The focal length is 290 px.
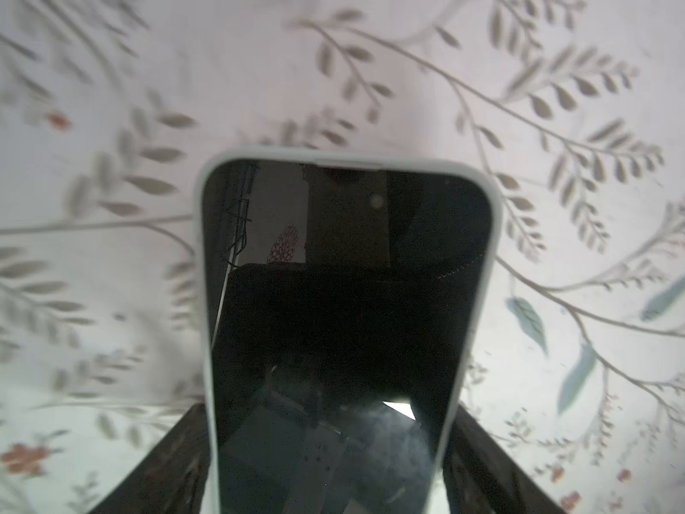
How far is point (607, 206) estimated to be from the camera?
0.12 meters

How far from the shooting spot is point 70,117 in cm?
6.5

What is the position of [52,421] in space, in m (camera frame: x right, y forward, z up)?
(-0.092, 0.086, -0.049)

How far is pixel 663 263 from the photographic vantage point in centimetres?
13.8

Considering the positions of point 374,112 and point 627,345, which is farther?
point 627,345

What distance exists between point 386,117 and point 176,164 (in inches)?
2.35

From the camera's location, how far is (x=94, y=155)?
0.223 ft

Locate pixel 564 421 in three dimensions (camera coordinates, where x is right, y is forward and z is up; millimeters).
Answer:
(115, 158, -80)

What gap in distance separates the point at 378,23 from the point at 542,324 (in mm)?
126

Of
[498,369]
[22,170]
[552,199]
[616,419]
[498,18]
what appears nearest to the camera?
[22,170]

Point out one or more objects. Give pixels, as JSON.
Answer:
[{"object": "cased phone", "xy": [338, 289]}]

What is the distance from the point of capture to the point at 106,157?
2.72 inches

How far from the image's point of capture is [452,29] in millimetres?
83

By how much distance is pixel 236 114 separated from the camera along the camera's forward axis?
0.07 meters

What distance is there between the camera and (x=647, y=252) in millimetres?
133

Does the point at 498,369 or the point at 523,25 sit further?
the point at 498,369

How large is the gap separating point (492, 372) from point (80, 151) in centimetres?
16.2

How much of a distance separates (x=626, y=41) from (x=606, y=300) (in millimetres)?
95
